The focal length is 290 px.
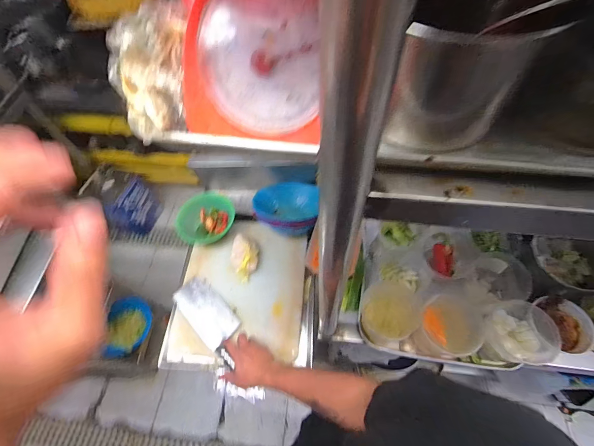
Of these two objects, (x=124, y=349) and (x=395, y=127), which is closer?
(x=395, y=127)

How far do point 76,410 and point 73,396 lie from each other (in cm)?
5.8

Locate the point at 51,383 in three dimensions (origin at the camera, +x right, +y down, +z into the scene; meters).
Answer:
(-0.115, 0.075, 0.137)

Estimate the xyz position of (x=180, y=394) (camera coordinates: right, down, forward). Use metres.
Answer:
(-0.527, 0.781, 1.331)

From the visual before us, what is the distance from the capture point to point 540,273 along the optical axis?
0.628 meters

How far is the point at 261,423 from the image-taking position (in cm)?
128.2

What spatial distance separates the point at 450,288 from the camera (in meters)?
0.663

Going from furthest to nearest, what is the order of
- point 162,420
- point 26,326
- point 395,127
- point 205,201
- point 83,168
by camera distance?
point 83,168, point 162,420, point 205,201, point 395,127, point 26,326

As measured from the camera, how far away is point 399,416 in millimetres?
739

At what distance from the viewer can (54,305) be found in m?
0.133

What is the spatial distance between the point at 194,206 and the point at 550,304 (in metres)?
0.918

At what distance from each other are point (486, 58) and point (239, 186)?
0.950 meters

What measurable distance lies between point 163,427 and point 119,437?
0.652 feet

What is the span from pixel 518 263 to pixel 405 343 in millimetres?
296

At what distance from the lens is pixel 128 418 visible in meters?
1.312

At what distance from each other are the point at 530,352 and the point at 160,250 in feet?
5.638

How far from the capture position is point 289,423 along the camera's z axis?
1262 millimetres

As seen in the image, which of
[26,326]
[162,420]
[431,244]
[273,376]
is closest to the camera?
[26,326]

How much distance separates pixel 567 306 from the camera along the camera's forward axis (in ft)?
1.980

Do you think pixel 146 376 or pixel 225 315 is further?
pixel 146 376

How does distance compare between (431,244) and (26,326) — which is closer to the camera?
(26,326)

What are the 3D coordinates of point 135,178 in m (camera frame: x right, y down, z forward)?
(-0.904, -0.249, 1.642)

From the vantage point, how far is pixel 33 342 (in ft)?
0.420
